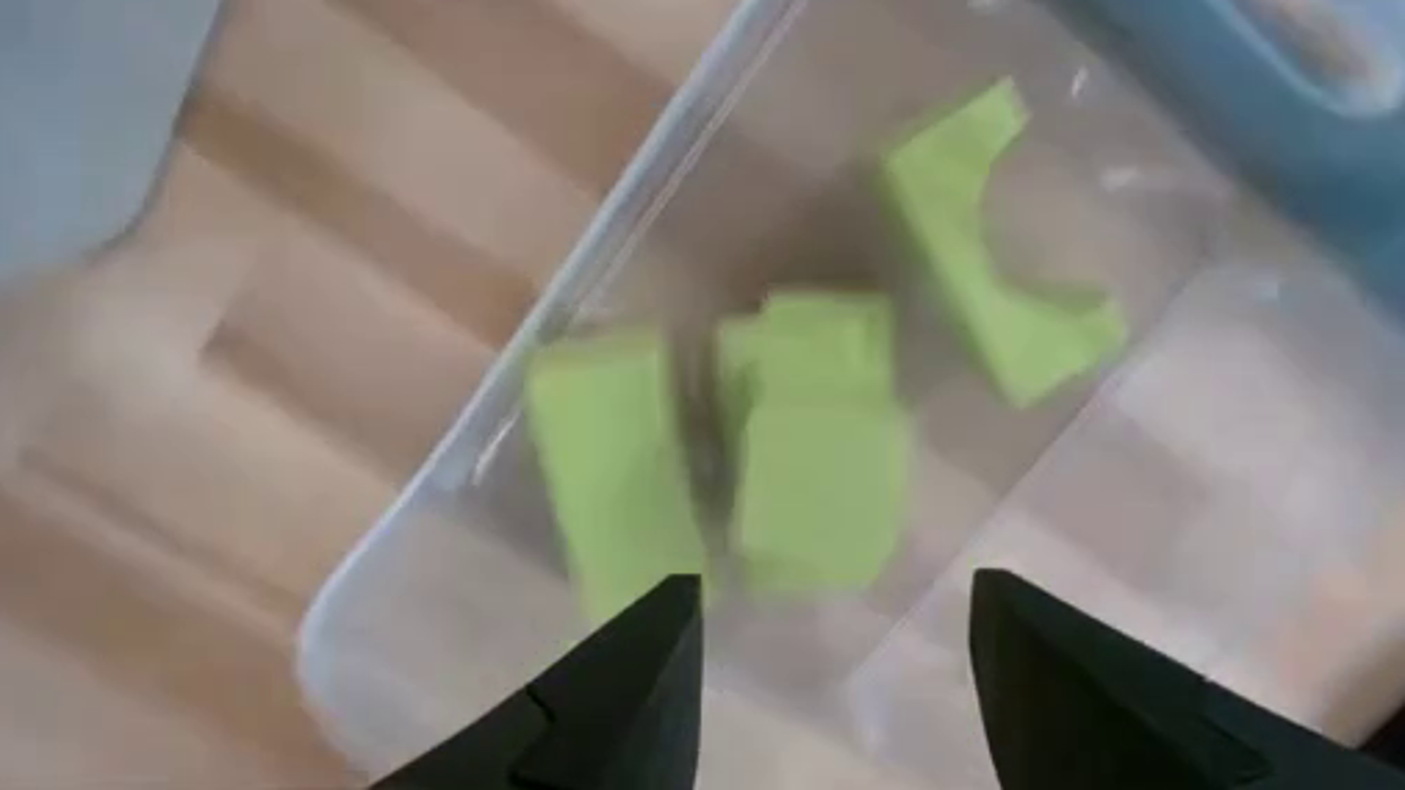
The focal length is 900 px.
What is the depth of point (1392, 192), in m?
0.18
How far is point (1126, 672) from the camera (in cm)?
7.6
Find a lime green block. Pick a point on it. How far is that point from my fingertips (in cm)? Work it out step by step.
Where the fingertips would meet: at (849, 607), depth ≈ 10.9 cm
Lime green block: at (599, 406), depth ≈ 18.8 cm
Ahead = object depth - fingertip depth = 18.8 - 10.9 = 7.9 cm
Right of the fingertips ≈ -4.4 cm
Down from the fingertips ≈ -2.8 cm
Straight-line distance = √(ahead² + right² + down²) = √(7.9² + (-4.4)² + (-2.8)²) = 9.5 cm
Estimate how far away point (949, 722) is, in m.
0.27
